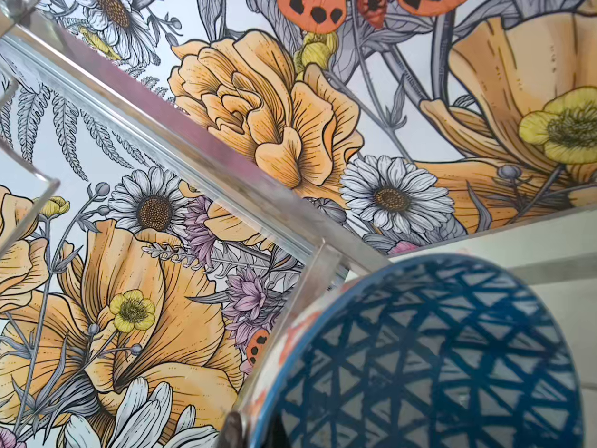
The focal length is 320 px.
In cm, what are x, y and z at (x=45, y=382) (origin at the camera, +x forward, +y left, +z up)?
(37.0, 33.8, -19.8)

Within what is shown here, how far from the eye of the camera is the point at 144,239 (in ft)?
1.50

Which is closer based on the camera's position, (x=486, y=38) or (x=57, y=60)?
(x=57, y=60)

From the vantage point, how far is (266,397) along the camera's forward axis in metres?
0.07

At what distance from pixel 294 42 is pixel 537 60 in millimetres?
160

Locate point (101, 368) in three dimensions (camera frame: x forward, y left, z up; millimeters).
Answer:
(399, 274, -189)

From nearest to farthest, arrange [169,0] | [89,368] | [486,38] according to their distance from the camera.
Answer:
[486,38], [169,0], [89,368]

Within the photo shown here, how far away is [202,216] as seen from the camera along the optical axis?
500mm

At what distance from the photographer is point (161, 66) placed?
0.37 metres

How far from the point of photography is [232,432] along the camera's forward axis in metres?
0.07

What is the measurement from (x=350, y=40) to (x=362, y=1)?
2.8 centimetres

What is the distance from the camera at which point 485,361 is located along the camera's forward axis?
0.14 metres

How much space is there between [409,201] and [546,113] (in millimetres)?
147

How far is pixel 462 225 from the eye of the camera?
357 mm

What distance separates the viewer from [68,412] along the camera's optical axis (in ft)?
1.22

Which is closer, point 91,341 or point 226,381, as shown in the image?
point 91,341

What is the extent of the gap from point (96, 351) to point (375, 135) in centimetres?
43.4
